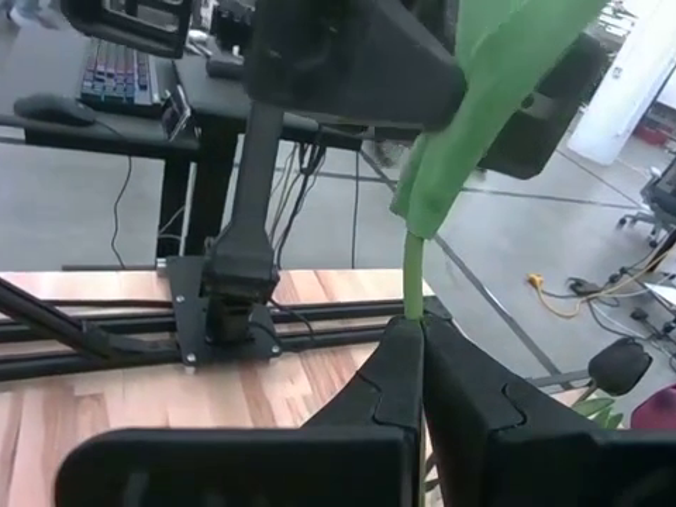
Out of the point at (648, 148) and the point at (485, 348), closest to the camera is the point at (485, 348).
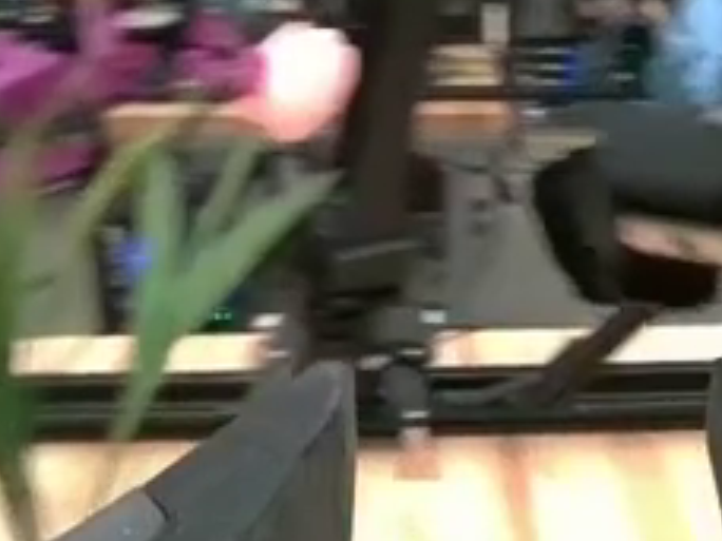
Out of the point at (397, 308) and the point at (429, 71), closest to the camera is the point at (429, 71).
